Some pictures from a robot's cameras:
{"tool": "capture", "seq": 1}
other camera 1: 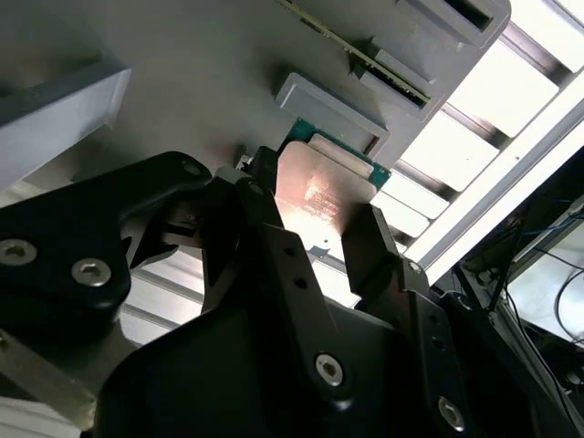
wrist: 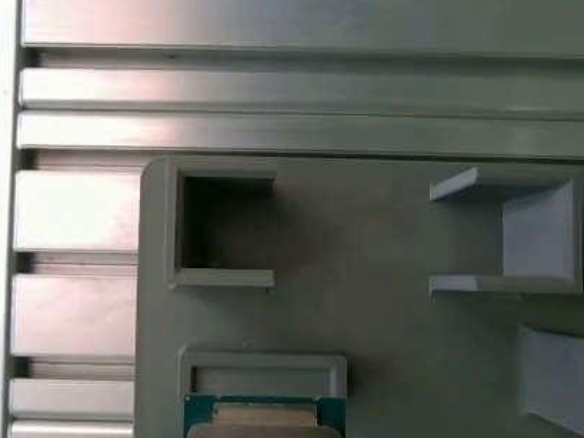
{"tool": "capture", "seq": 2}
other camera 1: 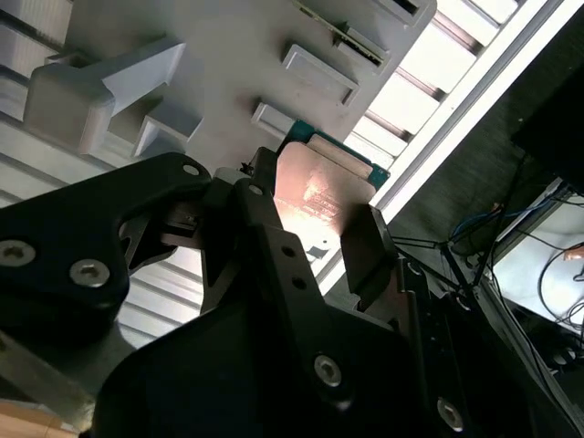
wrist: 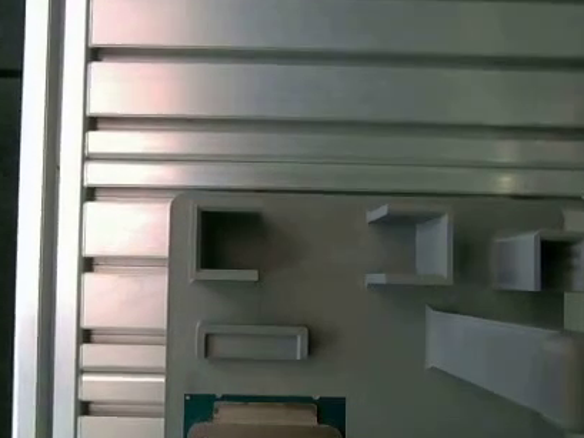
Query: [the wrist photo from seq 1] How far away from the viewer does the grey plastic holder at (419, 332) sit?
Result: 212 millimeters
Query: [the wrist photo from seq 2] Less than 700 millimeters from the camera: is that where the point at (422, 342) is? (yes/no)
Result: yes
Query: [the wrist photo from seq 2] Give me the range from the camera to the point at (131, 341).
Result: 306 millimeters
